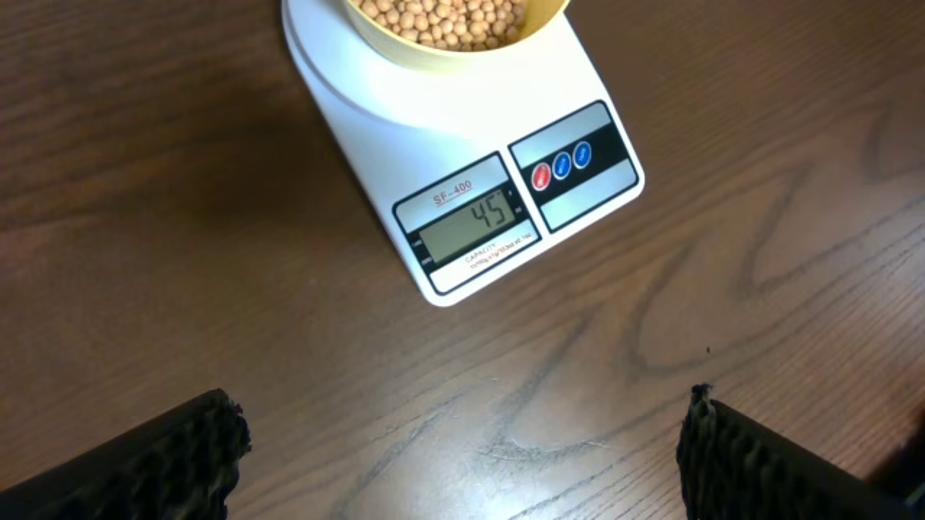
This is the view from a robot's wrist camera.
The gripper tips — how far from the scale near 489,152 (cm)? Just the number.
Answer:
18.7
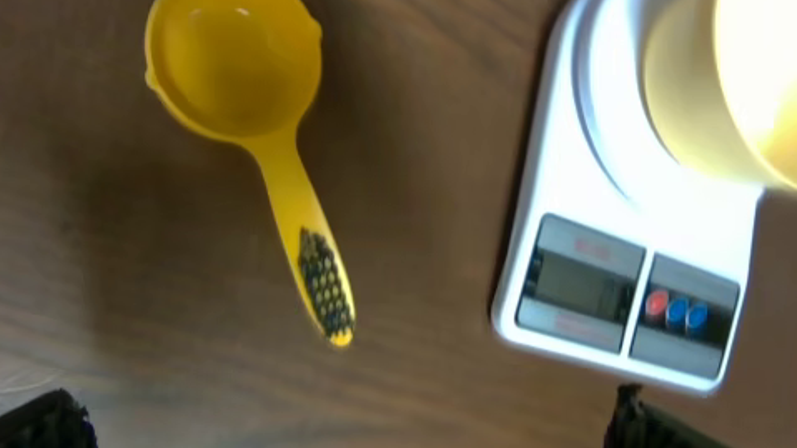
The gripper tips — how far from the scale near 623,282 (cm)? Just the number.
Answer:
22.2
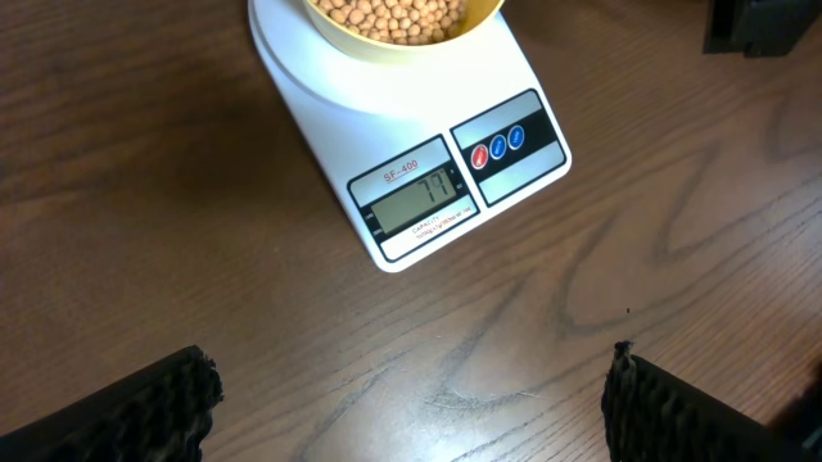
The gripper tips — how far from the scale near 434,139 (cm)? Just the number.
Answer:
18.4
